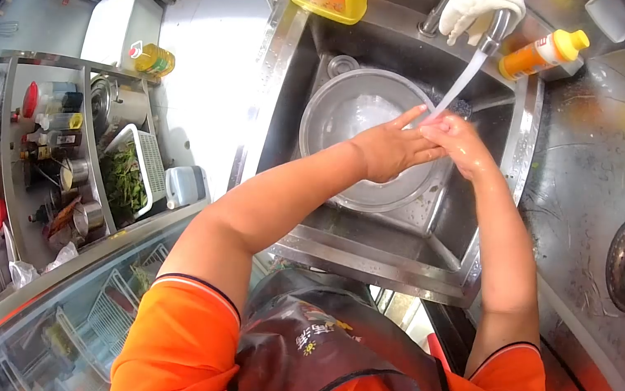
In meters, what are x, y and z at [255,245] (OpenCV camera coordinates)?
(-0.064, 0.056, 0.277)

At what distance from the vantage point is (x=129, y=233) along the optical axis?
695mm

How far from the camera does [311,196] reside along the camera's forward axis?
12.33 inches

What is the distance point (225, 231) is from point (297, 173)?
11.5cm

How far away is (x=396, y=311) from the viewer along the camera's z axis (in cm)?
123.0

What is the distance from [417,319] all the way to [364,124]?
118.6 cm

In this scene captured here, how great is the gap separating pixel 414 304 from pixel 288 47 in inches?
52.58

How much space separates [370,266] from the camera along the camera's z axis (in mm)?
469

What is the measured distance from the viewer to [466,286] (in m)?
0.444

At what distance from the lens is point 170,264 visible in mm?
214

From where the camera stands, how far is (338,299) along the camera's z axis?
38.8 cm

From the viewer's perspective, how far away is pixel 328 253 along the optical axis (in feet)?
1.552

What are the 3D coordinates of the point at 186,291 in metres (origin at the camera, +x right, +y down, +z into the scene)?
(-0.108, 0.078, 0.184)

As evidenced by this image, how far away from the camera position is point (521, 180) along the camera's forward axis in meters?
0.390

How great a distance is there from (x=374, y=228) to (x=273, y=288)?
328mm

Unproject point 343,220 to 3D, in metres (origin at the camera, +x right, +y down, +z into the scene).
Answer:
(0.085, 0.071, 0.705)

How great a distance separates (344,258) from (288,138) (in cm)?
33.0
